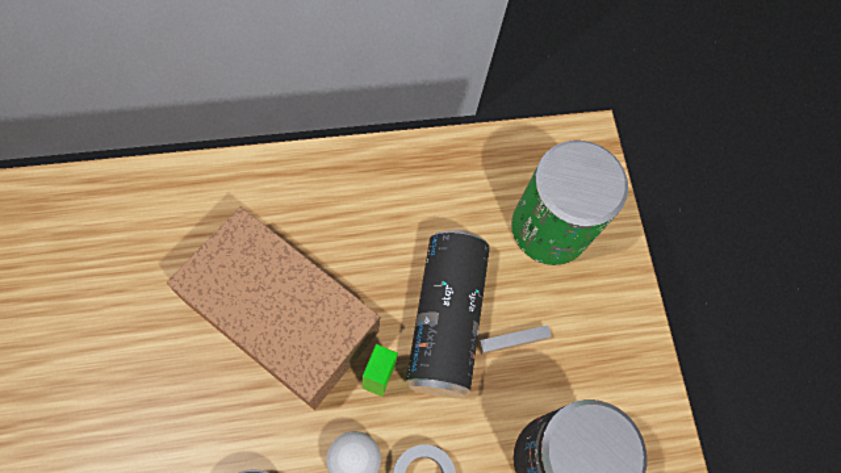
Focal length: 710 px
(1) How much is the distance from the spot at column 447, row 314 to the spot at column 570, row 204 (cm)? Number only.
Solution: 13.1
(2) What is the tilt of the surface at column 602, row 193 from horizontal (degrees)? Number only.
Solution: 0
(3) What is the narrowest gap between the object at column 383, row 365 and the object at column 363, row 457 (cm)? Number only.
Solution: 3.4
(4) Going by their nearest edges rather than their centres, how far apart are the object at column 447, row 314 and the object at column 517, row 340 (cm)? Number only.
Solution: 0.7
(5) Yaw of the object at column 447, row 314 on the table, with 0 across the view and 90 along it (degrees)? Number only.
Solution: 81
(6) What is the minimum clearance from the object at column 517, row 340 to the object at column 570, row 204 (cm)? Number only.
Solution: 5.8
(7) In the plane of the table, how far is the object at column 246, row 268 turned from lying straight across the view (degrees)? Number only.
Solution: 38
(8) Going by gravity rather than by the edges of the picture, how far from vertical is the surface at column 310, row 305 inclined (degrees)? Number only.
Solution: 90
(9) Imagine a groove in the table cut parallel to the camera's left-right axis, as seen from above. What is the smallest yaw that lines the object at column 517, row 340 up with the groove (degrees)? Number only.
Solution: 14
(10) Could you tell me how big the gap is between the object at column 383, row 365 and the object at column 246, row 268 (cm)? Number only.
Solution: 1.3
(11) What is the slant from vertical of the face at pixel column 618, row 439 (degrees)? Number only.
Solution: 90
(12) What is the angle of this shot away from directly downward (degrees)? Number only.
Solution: 20
